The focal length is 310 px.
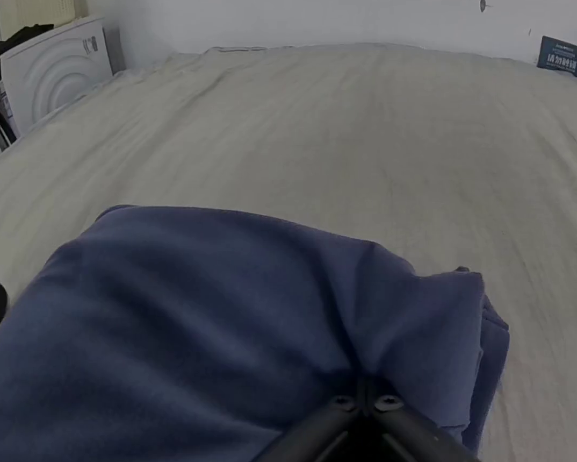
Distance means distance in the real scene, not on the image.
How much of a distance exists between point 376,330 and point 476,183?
0.165m

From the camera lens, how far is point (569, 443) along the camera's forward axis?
0.063m

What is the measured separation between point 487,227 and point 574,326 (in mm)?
84

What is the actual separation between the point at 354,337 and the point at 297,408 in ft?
0.109

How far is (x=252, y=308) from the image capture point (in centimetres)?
11.3

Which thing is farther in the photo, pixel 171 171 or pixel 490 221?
pixel 171 171

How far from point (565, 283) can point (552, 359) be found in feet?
0.176

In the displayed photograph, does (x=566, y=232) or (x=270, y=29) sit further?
(x=270, y=29)

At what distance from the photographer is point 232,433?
0.305ft

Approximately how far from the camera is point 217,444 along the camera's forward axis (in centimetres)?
9.0

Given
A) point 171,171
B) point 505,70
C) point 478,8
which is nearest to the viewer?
point 171,171

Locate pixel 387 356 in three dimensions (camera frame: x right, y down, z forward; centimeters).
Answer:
(3.2, 4.2, 9.3)

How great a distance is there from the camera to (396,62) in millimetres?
526

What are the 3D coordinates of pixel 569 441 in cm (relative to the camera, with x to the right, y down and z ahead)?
(10.6, 8.6, 6.4)

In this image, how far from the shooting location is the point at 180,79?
0.638 meters

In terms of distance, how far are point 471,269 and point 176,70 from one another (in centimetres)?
92.2

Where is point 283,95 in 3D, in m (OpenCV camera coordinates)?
(-0.014, -0.181, 0.390)

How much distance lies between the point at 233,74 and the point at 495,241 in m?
0.565

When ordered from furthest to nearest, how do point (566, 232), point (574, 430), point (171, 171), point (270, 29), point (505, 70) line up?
point (270, 29) → point (505, 70) → point (171, 171) → point (566, 232) → point (574, 430)

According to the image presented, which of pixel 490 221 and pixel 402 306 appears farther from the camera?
pixel 490 221

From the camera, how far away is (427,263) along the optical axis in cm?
15.3

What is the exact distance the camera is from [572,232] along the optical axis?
142 mm

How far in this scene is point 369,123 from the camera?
0.290 metres
